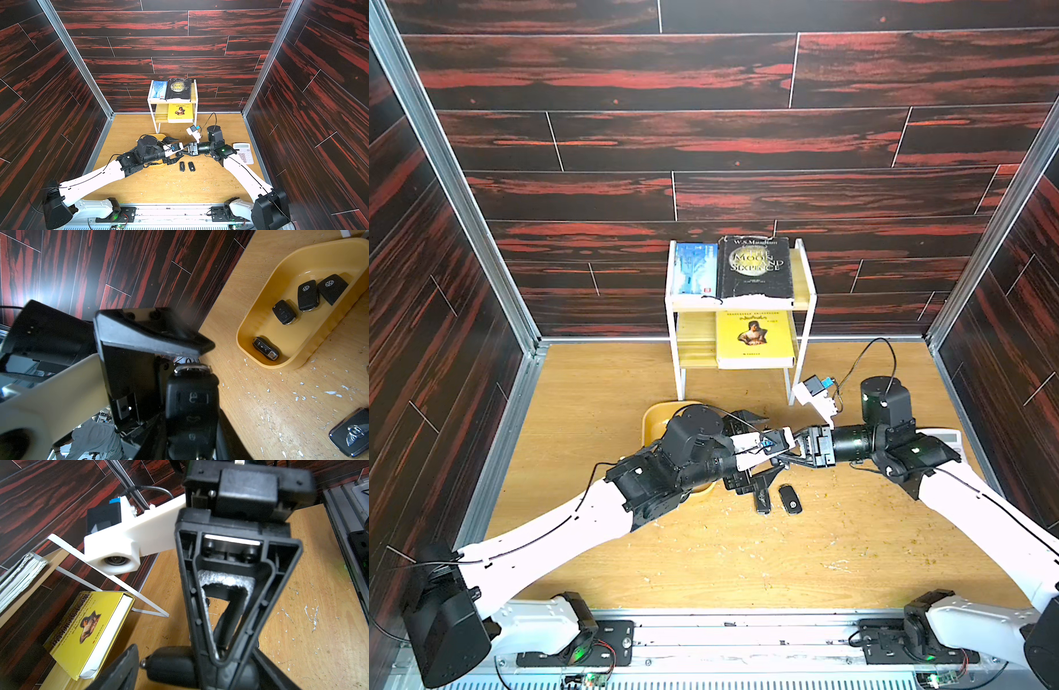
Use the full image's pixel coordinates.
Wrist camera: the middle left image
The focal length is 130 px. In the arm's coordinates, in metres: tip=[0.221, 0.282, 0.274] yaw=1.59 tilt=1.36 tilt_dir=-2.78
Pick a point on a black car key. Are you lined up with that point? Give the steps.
Black car key: pixel (191, 401)
Going straight down, the gripper lands at: (330, 443)
Gap right in the image: about 0.025 m (measured in the arm's xy plane; from this camera angle, the point appears left of the landing spot)
Gap up in the image: about 0.002 m
Image right, in the arm's axes = (cos(yaw), sin(yaw)) = (cos(1.59), sin(1.59)) = (-0.019, 1.000)
Image up, in the arm's axes = (-sin(yaw), cos(yaw)) = (-1.000, -0.019)
Move = gap right * image right + gap up * image up = 0.025 * (-0.019, 1.000) + 0.002 * (-1.000, -0.019) = (-0.002, 0.025) m
New position = tip + move = (0.221, 0.282) + (-0.002, 0.025) = (0.219, 0.307) m
Length of the move = sqrt((-0.002)^2 + 0.025^2) = 0.025 m
Lined up (within 0.02 m)? 0.025 >= 0.02, so no
